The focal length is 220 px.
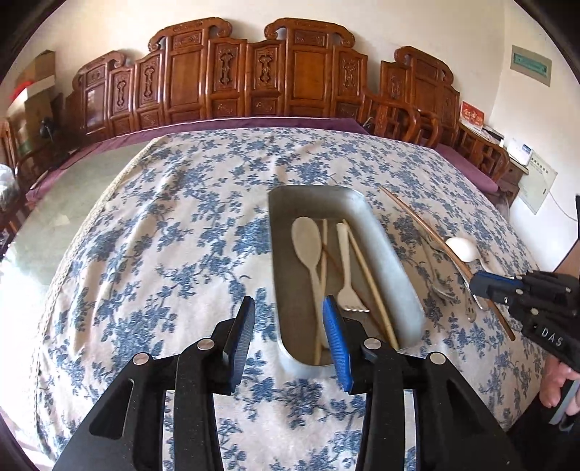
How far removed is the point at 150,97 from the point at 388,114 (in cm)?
133.0

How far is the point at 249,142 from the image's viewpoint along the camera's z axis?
1.635 feet

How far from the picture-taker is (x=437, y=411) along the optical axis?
0.136 feet

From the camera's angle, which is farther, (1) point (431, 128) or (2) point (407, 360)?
(1) point (431, 128)

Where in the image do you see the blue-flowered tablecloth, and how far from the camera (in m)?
[163,236], 0.270 m

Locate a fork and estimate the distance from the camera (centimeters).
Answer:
(348,279), 23.9 centimeters

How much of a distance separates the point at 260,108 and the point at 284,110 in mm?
135

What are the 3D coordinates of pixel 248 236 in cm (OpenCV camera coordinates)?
(-5.2, -1.2, 27.9)

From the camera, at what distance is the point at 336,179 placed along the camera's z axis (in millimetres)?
397

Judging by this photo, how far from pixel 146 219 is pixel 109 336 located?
0.18 m

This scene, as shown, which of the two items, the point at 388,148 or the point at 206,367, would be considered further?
the point at 388,148

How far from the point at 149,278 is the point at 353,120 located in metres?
1.31

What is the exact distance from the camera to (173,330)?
0.19 metres

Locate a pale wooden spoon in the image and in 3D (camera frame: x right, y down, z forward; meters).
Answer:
[308, 243], at (0.022, -0.004, 0.258)

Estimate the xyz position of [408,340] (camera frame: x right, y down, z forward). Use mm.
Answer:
(109, 86, 170)

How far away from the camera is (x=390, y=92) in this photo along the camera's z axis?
3.428 feet

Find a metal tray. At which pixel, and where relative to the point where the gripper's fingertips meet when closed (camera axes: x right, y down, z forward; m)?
(381, 232), offset (0.099, -0.050, 0.096)

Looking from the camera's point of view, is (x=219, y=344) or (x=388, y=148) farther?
(x=388, y=148)

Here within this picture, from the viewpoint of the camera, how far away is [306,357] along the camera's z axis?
0.18 m

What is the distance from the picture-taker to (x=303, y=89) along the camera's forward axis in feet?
3.38

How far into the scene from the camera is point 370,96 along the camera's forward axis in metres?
0.96
